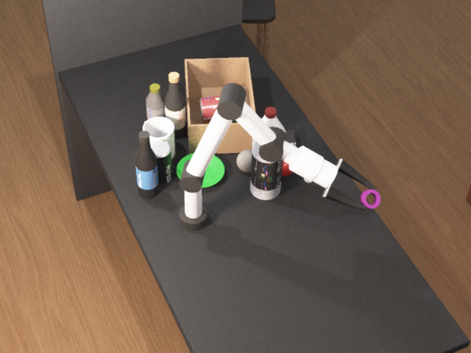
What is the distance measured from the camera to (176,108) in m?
2.575

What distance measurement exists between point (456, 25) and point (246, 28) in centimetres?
99.4

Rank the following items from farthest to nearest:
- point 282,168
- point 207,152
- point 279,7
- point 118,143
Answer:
1. point 279,7
2. point 118,143
3. point 282,168
4. point 207,152

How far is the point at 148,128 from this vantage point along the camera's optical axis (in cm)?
258.9

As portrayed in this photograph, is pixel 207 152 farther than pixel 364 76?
No

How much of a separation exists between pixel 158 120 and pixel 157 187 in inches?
8.49

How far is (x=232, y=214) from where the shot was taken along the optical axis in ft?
8.109

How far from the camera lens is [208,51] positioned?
2.952 metres

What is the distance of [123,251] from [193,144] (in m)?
0.751

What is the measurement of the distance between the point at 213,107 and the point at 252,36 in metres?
1.488

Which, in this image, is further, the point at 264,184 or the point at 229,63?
the point at 229,63

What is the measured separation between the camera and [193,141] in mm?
2585

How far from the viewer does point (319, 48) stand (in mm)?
3992

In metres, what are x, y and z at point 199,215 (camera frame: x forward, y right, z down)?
(2.413, -0.101, 0.107)

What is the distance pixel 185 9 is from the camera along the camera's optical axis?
2.912m

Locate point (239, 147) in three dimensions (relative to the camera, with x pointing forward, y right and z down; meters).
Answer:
(2.619, 0.012, -0.087)

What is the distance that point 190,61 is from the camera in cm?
273.9
